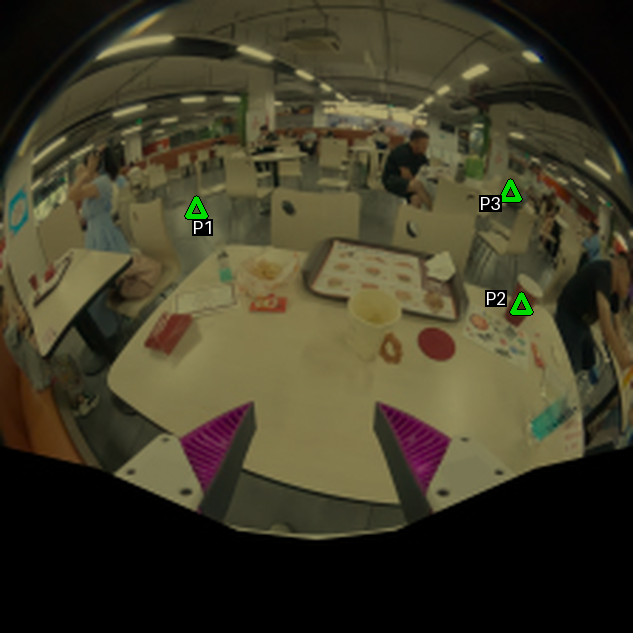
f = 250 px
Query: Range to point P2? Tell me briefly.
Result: Depth: 47.3 centimeters.
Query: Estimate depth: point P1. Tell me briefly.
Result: Close to 330.9 centimeters.
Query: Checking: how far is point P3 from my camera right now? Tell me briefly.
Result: Close to 427.2 centimeters.
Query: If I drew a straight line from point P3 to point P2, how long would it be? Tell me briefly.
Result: ~676.1 centimeters
